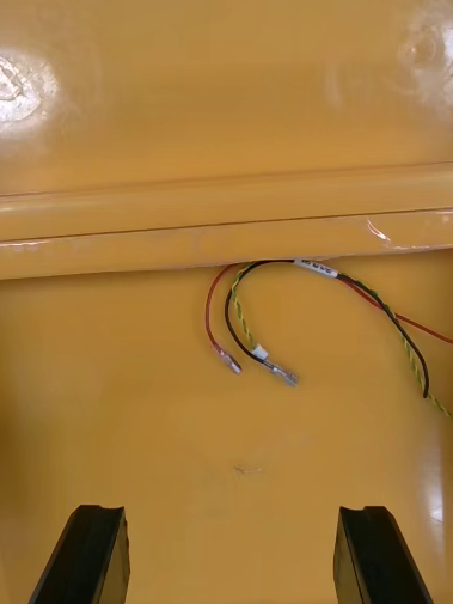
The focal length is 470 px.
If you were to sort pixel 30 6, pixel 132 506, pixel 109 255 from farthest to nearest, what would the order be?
pixel 132 506
pixel 30 6
pixel 109 255

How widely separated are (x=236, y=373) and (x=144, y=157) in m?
0.13

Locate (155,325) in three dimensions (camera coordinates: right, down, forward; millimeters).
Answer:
(-39, 13, 263)

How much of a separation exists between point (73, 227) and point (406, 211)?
132 mm

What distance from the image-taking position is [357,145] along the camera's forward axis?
24.0 centimetres

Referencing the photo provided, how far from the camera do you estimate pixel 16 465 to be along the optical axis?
283 mm

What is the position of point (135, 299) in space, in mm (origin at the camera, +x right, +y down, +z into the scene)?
(-50, -1, 260)

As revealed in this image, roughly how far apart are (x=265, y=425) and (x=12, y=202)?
17.7 centimetres

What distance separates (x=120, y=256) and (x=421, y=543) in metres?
0.26

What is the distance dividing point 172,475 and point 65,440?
0.07 metres

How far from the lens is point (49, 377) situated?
270 mm

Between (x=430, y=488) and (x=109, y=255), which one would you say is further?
(x=430, y=488)

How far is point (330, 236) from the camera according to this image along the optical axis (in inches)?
7.35

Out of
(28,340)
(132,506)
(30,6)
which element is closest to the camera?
(30,6)

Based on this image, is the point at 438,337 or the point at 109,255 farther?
the point at 438,337

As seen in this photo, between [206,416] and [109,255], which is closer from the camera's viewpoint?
[109,255]

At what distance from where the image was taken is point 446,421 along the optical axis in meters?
0.27

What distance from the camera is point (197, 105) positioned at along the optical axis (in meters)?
0.24

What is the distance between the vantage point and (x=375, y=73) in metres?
0.23

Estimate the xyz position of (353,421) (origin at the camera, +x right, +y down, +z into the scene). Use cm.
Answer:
(7.3, 6.9, 27.3)

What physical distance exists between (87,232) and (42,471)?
17.0 centimetres

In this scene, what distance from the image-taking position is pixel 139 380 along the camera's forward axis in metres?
0.27

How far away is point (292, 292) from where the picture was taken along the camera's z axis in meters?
0.26
